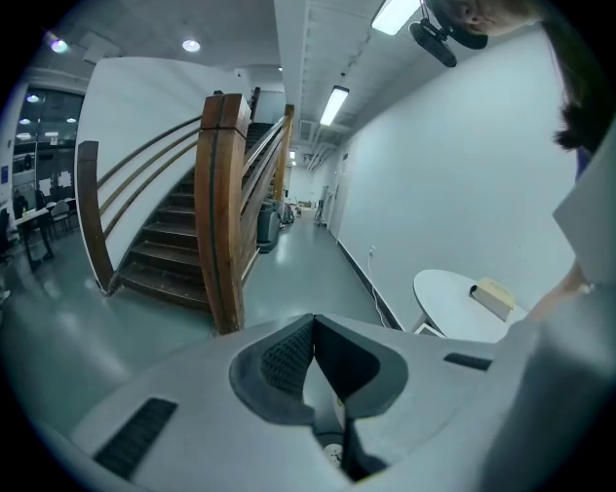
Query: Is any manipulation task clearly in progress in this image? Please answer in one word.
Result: No
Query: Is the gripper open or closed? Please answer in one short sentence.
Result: The gripper appears to be closed, with the tips of its fingers together.
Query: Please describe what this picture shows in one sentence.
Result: A wide-angle view from above a gripper with dark fingers shows an indoor space with white walls, a grey floor, a flight of dark steps with wooden posts and railings, and a round white table at the right near a partly visible person.
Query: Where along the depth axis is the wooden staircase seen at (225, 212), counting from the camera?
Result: about 537 mm
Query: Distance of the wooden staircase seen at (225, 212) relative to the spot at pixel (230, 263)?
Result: about 231 mm
